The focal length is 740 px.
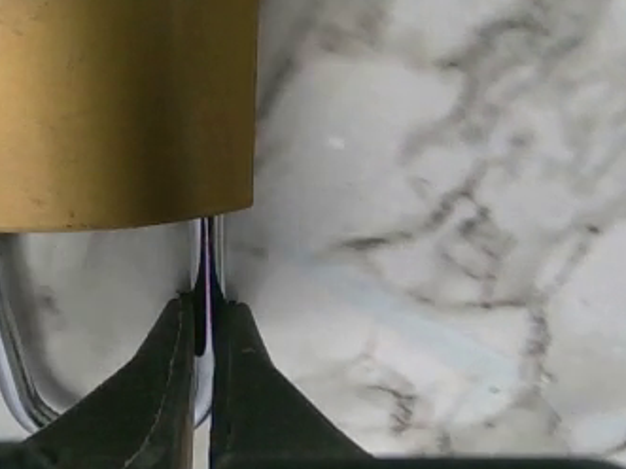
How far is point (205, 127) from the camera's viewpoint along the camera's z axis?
10.4 centimetres

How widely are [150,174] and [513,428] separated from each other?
4.76 inches

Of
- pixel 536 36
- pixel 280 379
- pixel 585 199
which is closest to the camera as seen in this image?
pixel 280 379

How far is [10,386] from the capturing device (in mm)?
154

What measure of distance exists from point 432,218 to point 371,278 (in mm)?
18

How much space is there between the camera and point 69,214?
102 mm

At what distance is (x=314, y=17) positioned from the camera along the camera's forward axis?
11.8 cm

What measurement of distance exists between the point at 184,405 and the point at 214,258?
5.4 centimetres

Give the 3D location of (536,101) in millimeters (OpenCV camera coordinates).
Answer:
(38, -23, 131)

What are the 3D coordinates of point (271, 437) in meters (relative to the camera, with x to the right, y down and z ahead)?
(-0.005, 0.022, 0.081)

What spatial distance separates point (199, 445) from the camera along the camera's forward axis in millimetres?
78

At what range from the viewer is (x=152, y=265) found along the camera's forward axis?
0.143m

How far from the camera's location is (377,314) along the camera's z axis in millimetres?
157

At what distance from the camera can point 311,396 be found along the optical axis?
0.555 ft

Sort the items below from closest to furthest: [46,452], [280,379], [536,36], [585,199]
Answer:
[46,452] → [280,379] → [536,36] → [585,199]

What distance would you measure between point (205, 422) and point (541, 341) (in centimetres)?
10.3

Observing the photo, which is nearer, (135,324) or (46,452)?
(46,452)

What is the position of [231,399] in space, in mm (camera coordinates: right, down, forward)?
(-10, 21, 93)

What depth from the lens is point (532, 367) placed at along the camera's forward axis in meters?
0.171

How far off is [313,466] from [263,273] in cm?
11.5

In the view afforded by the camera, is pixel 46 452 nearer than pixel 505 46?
Yes

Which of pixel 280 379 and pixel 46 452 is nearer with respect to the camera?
pixel 46 452
